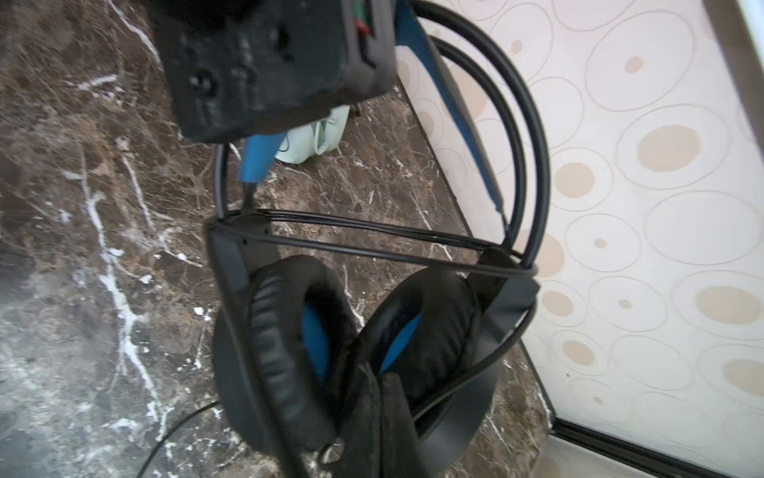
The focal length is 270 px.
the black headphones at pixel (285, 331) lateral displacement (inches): left: 1.7
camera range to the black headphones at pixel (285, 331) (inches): 5.0
